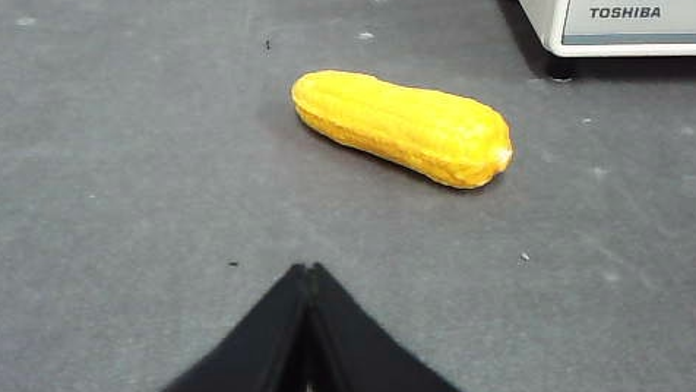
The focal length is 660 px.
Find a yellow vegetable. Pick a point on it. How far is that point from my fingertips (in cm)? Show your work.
Where the fingertips would meet: pixel (311, 311), depth ≈ 12.3 cm
Yellow vegetable: pixel (449, 136), depth ≈ 32.8 cm
Ahead = object depth - fingertip depth = 32.8 - 12.3 = 20.5 cm
Right of the fingertips ≈ 7.0 cm
Down from the fingertips ≈ -3.7 cm
Straight-line distance = √(ahead² + right² + down²) = √(20.5² + 7.0² + (-3.7)²) = 22.0 cm
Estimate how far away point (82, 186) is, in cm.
37.0
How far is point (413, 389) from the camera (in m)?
0.083
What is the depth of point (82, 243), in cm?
33.0
